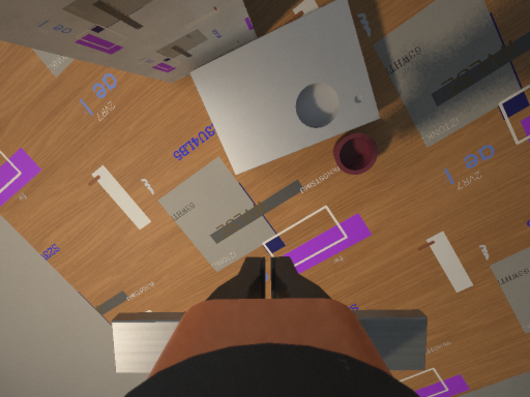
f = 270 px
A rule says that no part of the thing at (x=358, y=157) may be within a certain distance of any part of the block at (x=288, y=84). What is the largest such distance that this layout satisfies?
approximately 5 mm
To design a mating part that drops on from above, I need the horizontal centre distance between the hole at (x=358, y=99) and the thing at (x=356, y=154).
approximately 48 mm
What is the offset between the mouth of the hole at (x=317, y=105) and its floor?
approximately 23 mm
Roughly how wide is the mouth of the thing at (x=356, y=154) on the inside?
approximately 30 mm
